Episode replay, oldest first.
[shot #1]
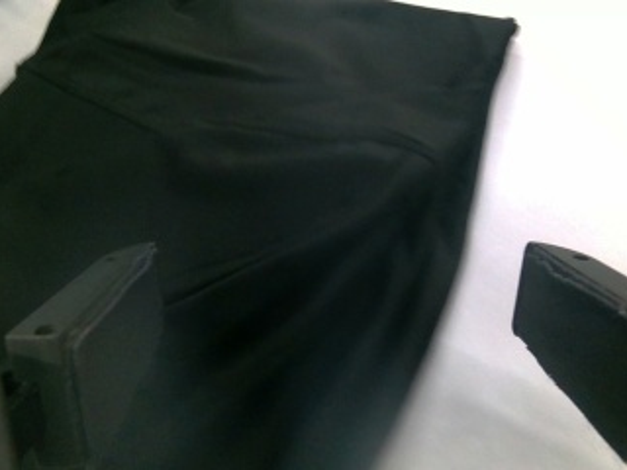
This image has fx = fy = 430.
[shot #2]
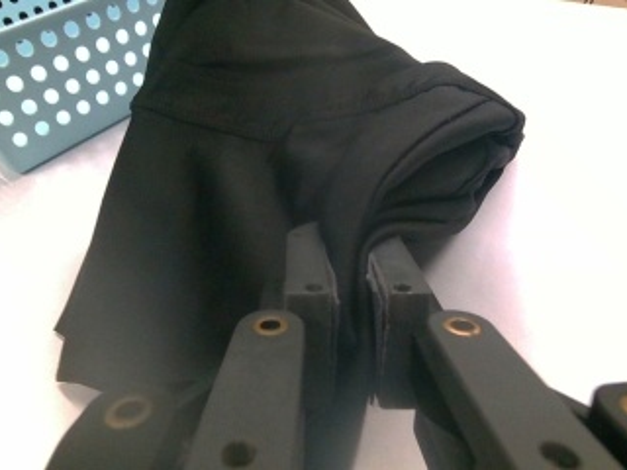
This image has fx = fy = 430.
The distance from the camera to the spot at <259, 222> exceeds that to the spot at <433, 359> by 9.3 cm.
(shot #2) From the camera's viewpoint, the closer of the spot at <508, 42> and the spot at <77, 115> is the spot at <77, 115>.
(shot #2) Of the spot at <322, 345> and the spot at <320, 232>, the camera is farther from the spot at <320, 232>.
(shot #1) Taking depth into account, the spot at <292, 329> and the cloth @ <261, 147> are 8.5 cm apart.
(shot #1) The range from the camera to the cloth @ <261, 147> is 17.4 cm.
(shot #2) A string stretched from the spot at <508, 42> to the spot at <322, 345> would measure 34.1 cm.
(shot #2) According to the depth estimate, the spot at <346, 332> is 9.3 cm from the camera.
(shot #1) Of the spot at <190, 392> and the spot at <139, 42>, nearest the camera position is the spot at <190, 392>.
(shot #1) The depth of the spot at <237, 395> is 11.1 cm.
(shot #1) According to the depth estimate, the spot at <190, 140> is 17.9 cm from the camera.
